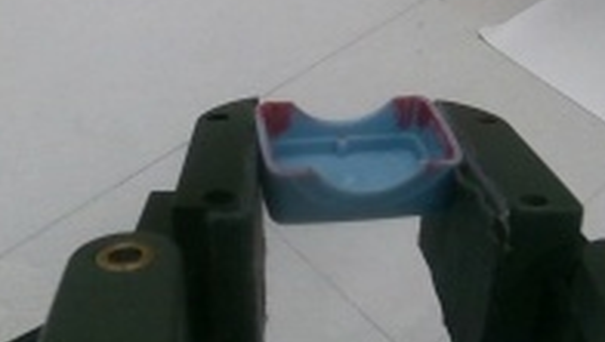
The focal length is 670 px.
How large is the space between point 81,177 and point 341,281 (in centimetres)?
8.0

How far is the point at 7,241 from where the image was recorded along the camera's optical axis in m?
0.18

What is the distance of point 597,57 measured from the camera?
0.23 meters

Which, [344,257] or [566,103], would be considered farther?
[566,103]

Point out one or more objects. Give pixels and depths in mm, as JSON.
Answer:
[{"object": "blue cap", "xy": [356, 164], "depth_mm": 81}]

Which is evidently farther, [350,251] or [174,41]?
[174,41]

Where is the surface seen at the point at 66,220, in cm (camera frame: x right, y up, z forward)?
(-6.4, -1.4, 18.0)

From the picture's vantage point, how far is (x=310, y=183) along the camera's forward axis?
7.7 cm

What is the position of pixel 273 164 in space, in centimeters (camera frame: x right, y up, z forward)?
(-0.3, 0.1, 7.8)

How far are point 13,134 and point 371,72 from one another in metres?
0.11

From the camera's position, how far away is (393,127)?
0.08m

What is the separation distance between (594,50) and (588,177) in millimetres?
57

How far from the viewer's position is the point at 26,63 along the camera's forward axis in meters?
0.22

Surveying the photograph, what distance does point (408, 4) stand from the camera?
0.24 meters

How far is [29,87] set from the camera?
8.40 inches

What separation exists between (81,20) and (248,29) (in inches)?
2.28

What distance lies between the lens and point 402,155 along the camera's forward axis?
8.2 centimetres
